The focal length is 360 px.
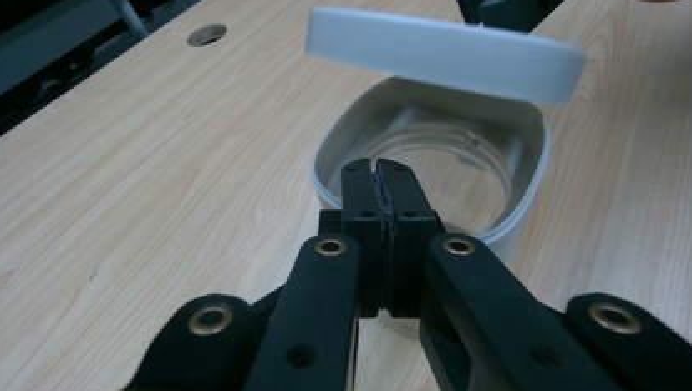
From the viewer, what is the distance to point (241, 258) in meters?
0.233

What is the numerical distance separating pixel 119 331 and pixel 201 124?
0.184 metres

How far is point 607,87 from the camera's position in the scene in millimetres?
273

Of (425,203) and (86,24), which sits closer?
(425,203)

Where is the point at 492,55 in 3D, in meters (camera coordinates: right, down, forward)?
(0.036, -0.035, 0.090)

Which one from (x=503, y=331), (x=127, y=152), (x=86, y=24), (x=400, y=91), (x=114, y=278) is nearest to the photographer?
(x=503, y=331)

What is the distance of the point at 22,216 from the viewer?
11.38 inches

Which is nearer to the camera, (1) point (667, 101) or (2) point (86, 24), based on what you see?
(1) point (667, 101)

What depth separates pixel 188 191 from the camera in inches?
10.91

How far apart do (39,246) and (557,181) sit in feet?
1.210

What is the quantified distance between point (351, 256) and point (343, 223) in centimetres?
1.4

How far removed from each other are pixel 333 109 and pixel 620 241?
221mm

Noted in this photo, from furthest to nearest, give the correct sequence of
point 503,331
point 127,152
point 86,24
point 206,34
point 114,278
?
point 86,24 → point 206,34 → point 127,152 → point 114,278 → point 503,331

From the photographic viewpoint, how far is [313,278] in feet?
0.223

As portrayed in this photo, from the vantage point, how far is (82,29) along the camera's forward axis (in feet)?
4.610

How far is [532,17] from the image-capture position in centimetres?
13.3

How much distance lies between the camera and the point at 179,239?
25.0 cm

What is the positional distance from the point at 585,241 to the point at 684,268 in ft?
0.147

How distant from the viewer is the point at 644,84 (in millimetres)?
270

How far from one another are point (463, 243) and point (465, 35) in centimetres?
5.1

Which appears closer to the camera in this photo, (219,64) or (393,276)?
(393,276)

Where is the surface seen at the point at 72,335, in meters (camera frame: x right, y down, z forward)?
(-0.167, 0.085, 0.219)

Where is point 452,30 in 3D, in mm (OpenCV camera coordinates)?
(26, -41, 89)
